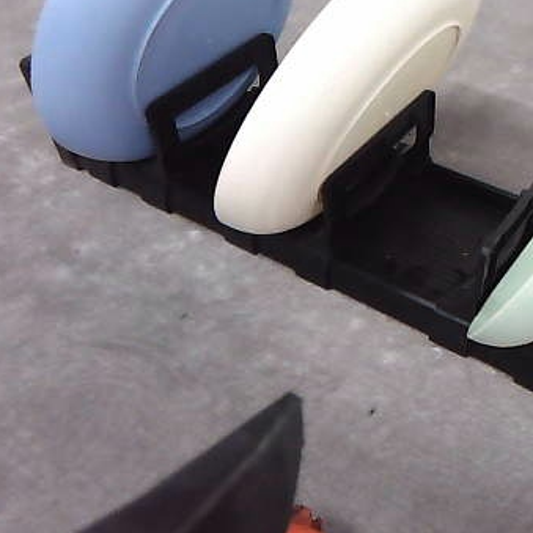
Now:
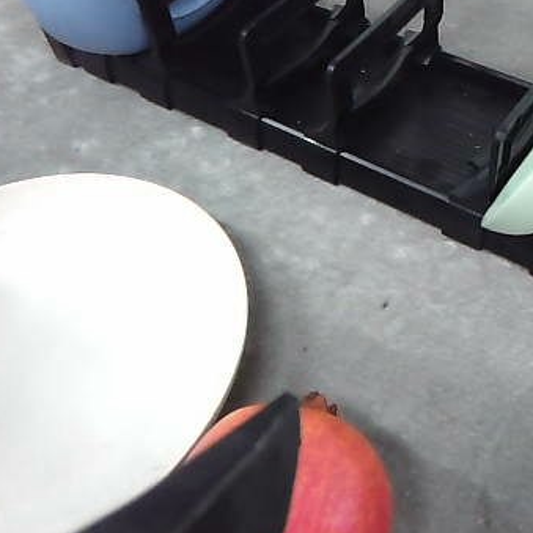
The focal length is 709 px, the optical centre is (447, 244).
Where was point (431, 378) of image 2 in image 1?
[416, 488]
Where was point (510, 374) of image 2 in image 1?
[494, 485]
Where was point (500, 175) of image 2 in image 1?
[486, 286]
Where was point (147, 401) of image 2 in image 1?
hidden
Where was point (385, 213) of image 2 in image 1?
[374, 317]
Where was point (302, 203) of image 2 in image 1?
[294, 307]
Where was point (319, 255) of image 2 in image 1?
[309, 360]
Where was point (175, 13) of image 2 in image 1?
[180, 124]
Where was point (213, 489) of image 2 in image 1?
on the gripper
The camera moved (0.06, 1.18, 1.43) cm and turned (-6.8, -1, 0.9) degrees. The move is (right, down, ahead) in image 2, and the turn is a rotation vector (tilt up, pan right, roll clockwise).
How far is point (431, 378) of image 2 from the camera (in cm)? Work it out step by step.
Match in image 1: (416, 488)
Lens distortion: small
Corrected for the turn = (416, 488) rotated by (6.8, 1, -0.9) degrees = (432, 397)
Shift in y = 397 − 378 = 19 px
Pixels from centre = 397 − 244 = 153 px
Depth = (focal length × move down − pixels from centre × move ahead) / shift = (709 × 1.18 − 153 × 1.43) / 19 = (836.62 − 218.79) / 19 = 617.83 / 19 = 32.5 cm
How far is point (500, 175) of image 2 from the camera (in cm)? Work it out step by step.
Match in image 1: (486, 286)
Lens distortion: small
Corrected for the turn = (486, 286) rotated by (6.8, 1, -0.9) degrees = (498, 201)
Shift in y = 201 − 175 = 26 px
Pixels from centre = 201 − 244 = -43 px
Depth = (focal length × move down − pixels from centre × move ahead) / shift = (709 × 1.18 − (-43) × 1.43) / 26 = (836.62 − (-61.49)) / 26 = 898.11 / 26 = 34.5 cm
